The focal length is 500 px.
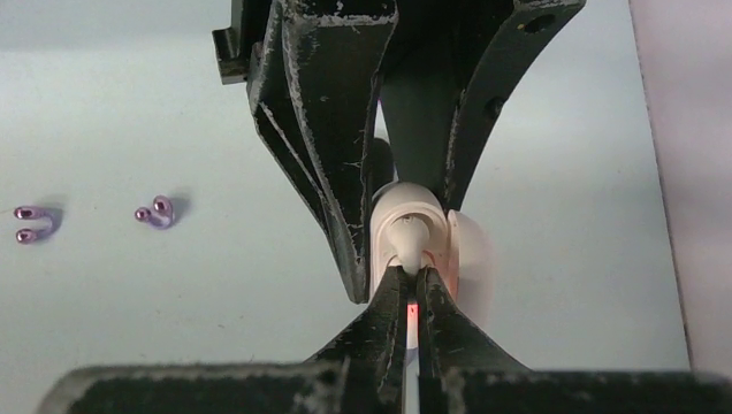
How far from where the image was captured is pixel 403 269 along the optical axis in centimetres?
13.9

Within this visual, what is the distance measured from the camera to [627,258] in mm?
522

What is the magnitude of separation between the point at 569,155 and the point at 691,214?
0.500ft

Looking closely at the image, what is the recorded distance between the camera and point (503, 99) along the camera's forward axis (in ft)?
0.464

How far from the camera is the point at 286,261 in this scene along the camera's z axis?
44.9 centimetres

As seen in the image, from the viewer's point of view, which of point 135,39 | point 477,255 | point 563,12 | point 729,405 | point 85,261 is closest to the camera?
point 729,405

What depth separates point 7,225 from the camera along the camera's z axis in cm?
41.5

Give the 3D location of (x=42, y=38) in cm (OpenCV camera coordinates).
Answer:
(-27.3, -14.3, 45.0)

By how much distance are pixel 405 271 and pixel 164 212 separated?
345 mm

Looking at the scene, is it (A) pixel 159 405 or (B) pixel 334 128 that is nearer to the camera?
(A) pixel 159 405

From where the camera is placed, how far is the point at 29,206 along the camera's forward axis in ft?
1.379

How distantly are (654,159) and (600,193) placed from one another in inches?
3.69

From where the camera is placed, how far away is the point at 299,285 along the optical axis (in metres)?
0.447

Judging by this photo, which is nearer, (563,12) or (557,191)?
(563,12)

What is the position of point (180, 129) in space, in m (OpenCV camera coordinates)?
(-0.162, -0.068, 0.456)

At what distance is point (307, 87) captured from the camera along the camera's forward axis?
11.2cm

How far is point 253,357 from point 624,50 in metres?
0.545

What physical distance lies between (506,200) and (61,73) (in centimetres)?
42.2

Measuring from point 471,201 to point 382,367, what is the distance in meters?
0.436

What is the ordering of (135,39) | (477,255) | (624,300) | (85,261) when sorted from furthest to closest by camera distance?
1. (624,300)
2. (135,39)
3. (85,261)
4. (477,255)

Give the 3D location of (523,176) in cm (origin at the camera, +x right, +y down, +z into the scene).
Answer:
(16.8, -3.3, 51.6)

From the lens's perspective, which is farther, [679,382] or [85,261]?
[85,261]

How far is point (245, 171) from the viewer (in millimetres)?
459
